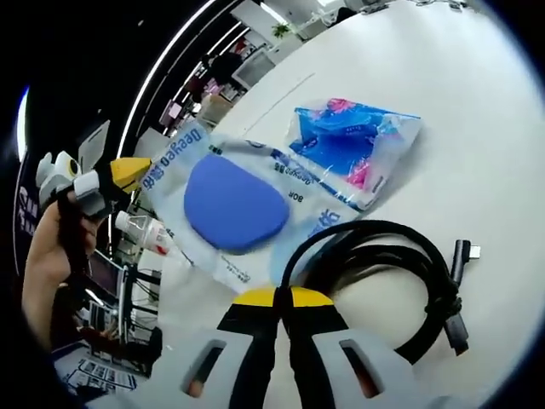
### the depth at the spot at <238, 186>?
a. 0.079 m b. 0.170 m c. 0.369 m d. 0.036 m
b

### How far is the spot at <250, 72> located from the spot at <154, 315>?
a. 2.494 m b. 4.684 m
a

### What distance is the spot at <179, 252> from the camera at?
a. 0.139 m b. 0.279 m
b

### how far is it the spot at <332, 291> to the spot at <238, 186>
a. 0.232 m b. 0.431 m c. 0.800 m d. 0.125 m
d

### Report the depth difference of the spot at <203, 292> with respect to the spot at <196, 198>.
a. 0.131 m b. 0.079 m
b

